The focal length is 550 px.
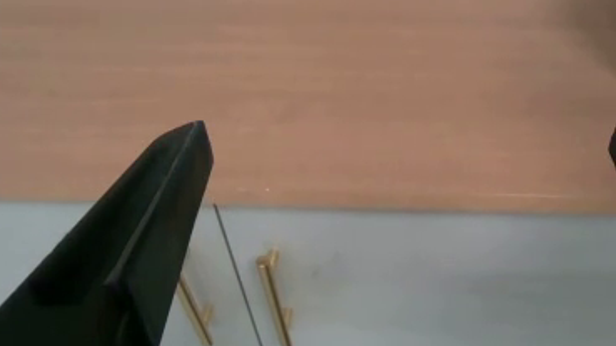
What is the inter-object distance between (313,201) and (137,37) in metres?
0.303

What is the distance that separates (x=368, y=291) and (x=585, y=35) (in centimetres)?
33.6

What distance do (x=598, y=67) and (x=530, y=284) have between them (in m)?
0.212

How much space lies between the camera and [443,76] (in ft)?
1.593

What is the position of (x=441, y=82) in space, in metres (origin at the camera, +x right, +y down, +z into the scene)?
(0.121, -0.081, 0.479)

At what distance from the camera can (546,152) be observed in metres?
0.400

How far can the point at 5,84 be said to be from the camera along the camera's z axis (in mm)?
534

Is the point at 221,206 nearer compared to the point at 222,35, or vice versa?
the point at 221,206

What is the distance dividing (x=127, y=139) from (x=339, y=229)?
0.607 ft

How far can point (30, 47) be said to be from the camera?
0.584m

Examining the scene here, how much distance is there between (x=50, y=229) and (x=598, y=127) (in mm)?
443

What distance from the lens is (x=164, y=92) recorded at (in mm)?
502

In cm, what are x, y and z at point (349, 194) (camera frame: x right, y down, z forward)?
(3.1, 1.5, 38.9)

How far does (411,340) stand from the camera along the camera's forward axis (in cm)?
56.2

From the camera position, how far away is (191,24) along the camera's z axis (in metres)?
0.593

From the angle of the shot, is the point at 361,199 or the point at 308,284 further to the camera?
the point at 308,284

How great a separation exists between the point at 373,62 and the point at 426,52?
0.055 m

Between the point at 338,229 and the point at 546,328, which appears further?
the point at 546,328

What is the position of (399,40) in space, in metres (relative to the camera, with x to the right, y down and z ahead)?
(0.093, -0.132, 0.537)

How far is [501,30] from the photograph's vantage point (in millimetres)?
541

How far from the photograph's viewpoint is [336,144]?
42.8cm
